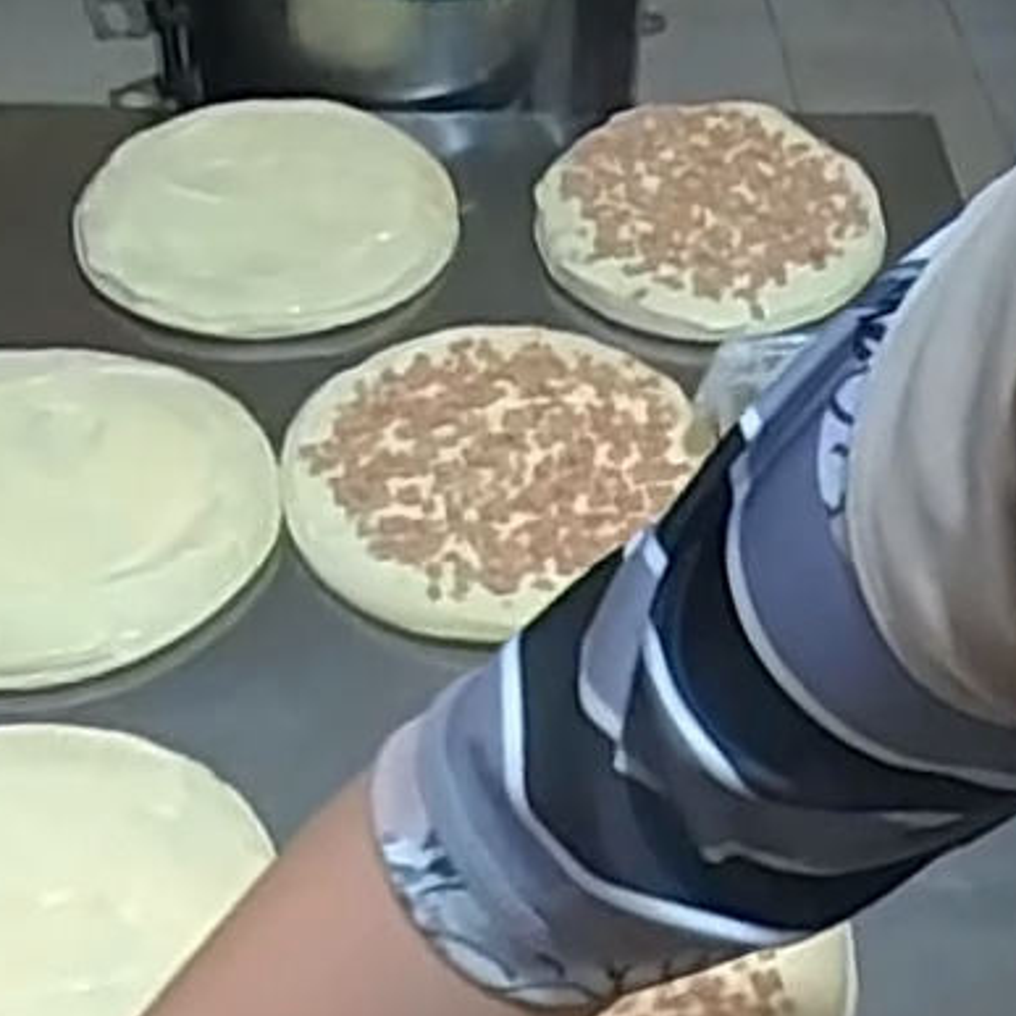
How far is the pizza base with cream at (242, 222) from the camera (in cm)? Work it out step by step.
Edge pixels: (71, 222), (460, 222)
Actual size ≈ 21.6 cm
Apparent size = 460 - 71 = 389 px
Focal length ≈ 1650 px
Distance = focal length · actual size / apparent size = 1650 · 21.6 / 389 = 91.6 cm
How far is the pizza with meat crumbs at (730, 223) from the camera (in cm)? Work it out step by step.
Edge pixels: (533, 223), (886, 223)
Actual size ≈ 20.1 cm
Apparent size = 886 - 533 = 353 px
Distance = focal length · actual size / apparent size = 1650 · 20.1 / 353 = 94.0 cm
